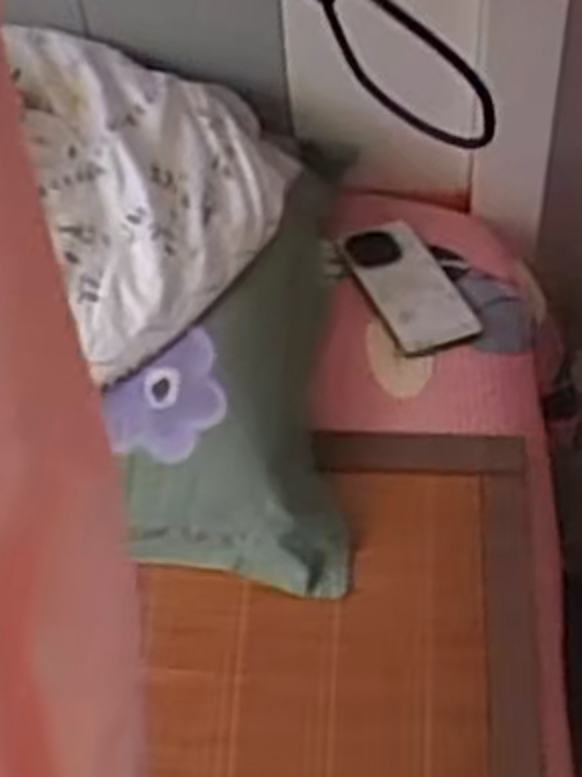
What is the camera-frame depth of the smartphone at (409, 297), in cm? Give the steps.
Edges: (369, 227), (445, 348)
Actual size parallel to the image plane ≈ 12.6 cm
Size in pixels = √((445 − 369)² + (348 − 227)²) = 143 px
Focal length ≈ 1310 px
Depth = focal length × actual size / size in pixels = 1310 × 12.6 / 143 = 115.4 cm
